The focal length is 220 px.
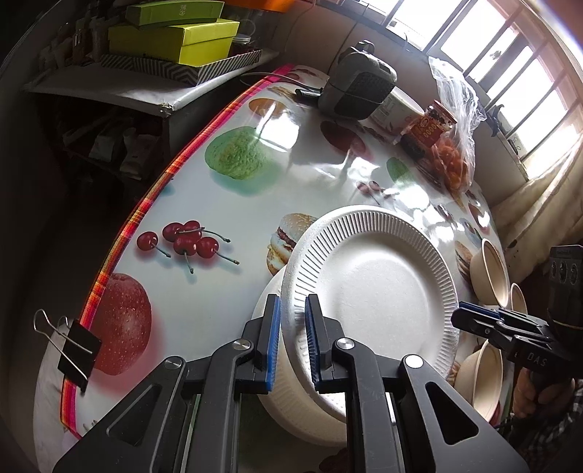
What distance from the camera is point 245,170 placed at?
21.9 centimetres

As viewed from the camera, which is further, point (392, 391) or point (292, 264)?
point (292, 264)

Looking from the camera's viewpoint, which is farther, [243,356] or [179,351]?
[179,351]

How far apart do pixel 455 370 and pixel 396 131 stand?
18.14 inches

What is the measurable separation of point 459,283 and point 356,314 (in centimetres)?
25.6

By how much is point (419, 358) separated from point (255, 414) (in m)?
0.128

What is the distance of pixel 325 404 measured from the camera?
0.103m

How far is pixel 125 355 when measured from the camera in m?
0.115

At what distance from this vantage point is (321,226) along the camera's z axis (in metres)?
0.152

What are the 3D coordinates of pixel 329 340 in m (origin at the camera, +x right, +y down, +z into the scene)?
(0.016, 0.038, 0.083)

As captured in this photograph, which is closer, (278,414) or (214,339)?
(278,414)

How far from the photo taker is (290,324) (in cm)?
11.9

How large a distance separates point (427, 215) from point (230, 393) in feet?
1.199

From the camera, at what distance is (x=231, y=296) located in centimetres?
16.3

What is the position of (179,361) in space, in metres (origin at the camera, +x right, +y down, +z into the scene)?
(-0.040, 0.042, 0.066)

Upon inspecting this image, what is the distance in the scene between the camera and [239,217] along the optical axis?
0.634ft

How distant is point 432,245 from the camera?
18.1 centimetres

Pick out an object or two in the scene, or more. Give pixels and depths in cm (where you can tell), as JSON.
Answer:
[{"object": "white paper plate", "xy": [375, 291], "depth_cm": 15.9}, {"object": "beige bowls", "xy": [489, 273]}]
